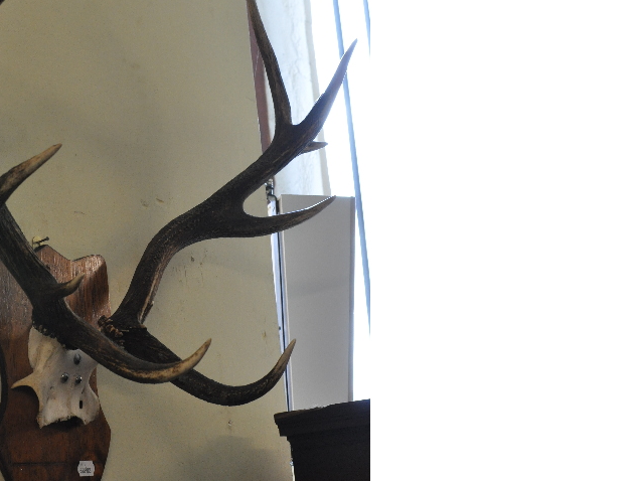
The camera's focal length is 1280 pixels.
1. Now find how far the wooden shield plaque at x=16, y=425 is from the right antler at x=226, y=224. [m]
Somewhere around 0.41 metres.
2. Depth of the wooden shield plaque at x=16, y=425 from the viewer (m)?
About 1.65 metres.
